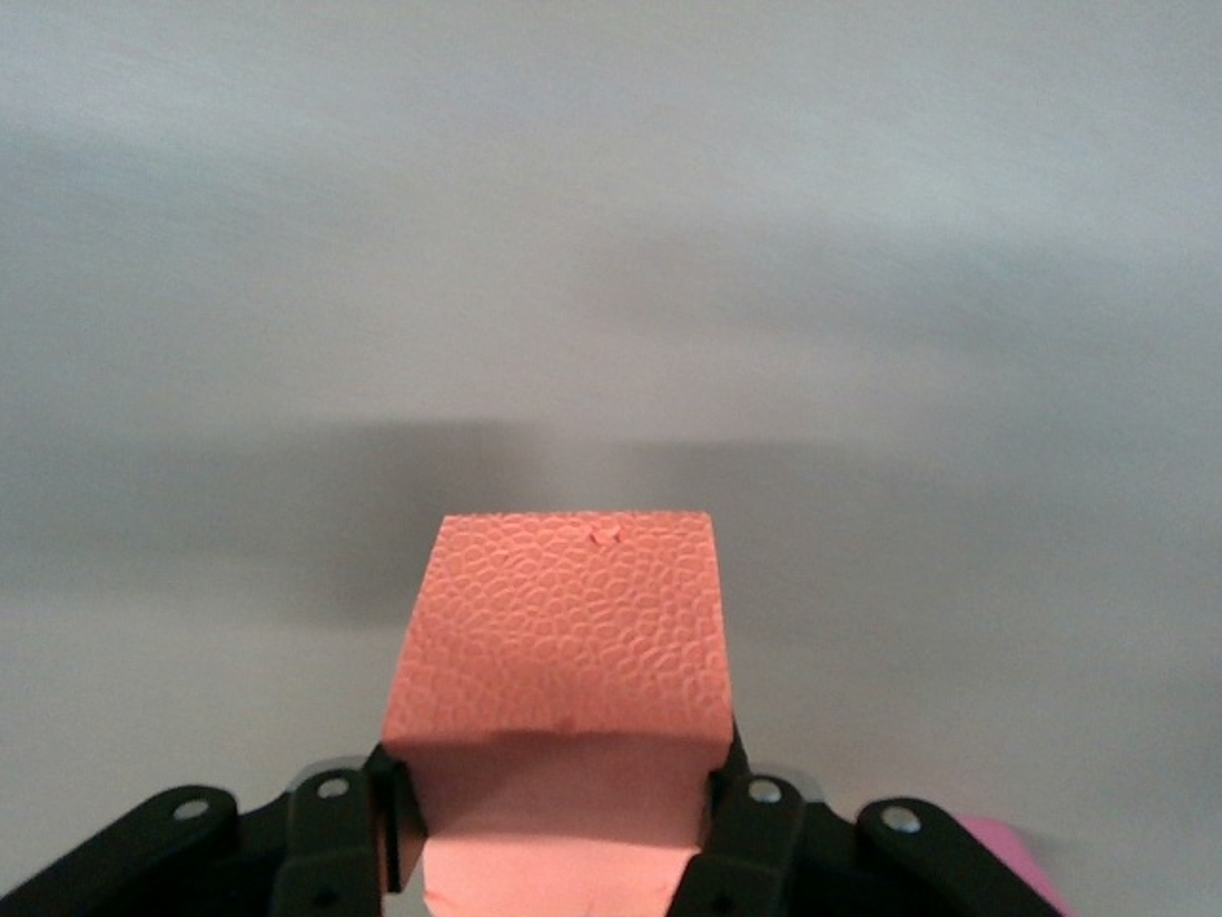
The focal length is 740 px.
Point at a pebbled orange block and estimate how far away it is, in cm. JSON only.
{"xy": [562, 721], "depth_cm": 11.8}
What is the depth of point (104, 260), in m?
0.224
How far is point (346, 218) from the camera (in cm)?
22.7
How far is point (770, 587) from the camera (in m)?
0.287
